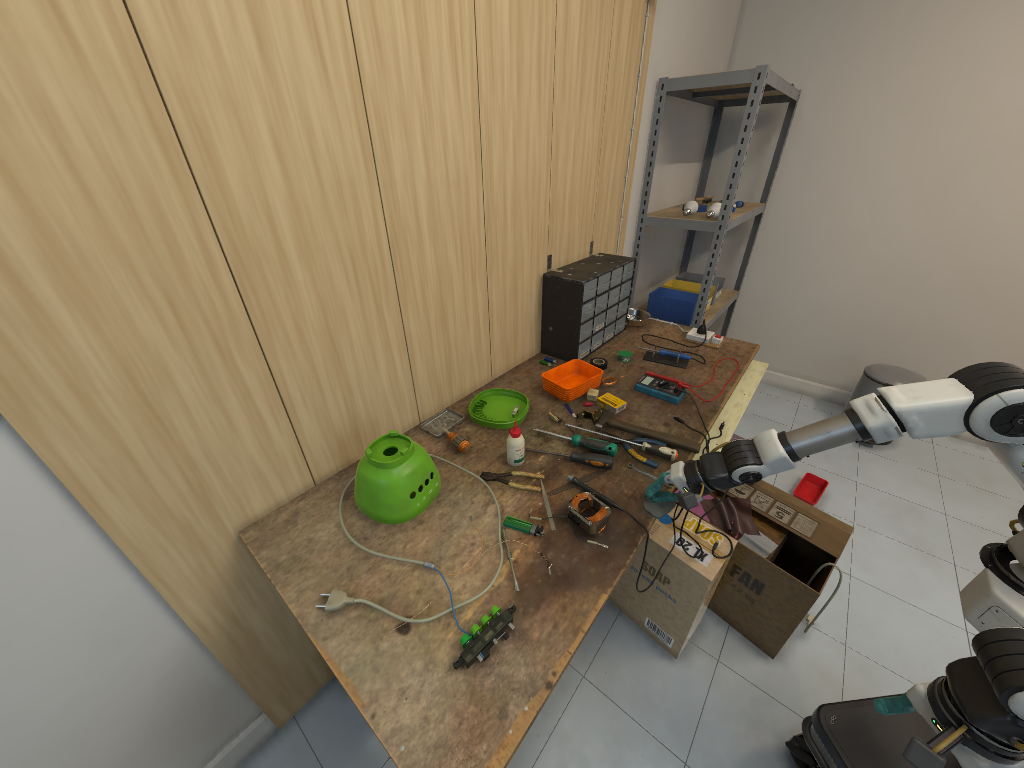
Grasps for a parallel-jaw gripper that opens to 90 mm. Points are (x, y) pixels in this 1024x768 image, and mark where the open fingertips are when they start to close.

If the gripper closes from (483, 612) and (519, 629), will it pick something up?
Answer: Yes

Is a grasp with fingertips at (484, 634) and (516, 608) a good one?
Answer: No

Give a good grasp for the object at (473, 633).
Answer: [[473, 614], [503, 655]]

